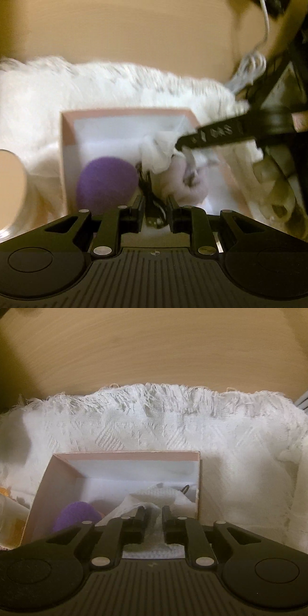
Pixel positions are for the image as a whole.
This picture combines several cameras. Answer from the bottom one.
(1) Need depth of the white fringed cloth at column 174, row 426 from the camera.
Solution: From the lens, the white fringed cloth at column 174, row 426 is about 237 millimeters away.
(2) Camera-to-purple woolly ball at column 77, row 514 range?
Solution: The range from the camera to the purple woolly ball at column 77, row 514 is 194 millimeters.
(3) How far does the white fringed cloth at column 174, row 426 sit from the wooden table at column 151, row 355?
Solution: The distance separating the wooden table at column 151, row 355 and the white fringed cloth at column 174, row 426 is roughly 100 millimeters.
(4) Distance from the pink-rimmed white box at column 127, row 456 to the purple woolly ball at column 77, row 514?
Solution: The estimated distance from the pink-rimmed white box at column 127, row 456 to the purple woolly ball at column 77, row 514 is 94 millimeters.
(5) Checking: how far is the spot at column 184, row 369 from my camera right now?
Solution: The camera sees the spot at column 184, row 369 at a depth of 190 millimeters.
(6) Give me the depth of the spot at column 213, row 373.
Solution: The spot at column 213, row 373 appears at a camera distance of 183 millimeters.
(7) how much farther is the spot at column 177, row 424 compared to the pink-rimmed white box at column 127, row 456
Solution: From the viewpoint, the spot at column 177, row 424 is farther than the pink-rimmed white box at column 127, row 456 by approximately 47 millimeters.
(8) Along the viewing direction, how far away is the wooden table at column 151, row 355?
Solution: The wooden table at column 151, row 355 is at a depth of 184 millimeters.
